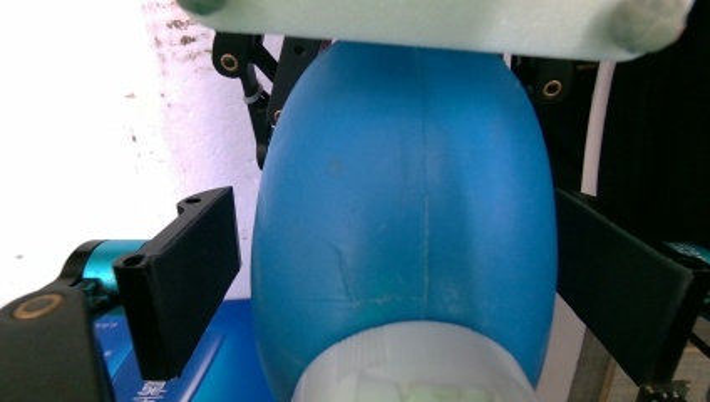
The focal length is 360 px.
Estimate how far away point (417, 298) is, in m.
0.060
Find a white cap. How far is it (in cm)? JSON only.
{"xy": [416, 360], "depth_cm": 5.2}
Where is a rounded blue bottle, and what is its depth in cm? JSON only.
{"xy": [406, 226], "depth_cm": 6.0}
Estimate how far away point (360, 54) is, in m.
0.066
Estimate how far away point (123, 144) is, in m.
0.280
